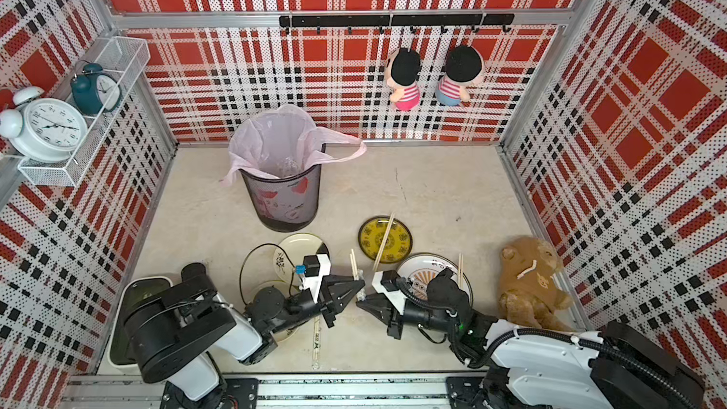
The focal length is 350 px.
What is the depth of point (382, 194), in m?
1.104
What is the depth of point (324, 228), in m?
1.024
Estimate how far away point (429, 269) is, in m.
0.932
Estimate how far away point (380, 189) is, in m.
1.121
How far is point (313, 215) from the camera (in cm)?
103.7
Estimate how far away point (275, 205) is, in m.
0.892
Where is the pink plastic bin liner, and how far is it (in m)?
(284, 140), 0.960 m
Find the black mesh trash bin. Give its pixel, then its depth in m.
(282, 204), 0.888 m
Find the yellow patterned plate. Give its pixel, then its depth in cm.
(398, 245), 98.2 cm
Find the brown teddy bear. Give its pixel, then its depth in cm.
(529, 295), 79.6 cm
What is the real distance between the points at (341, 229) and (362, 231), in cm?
6.0
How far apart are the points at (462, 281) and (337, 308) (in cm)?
36.8
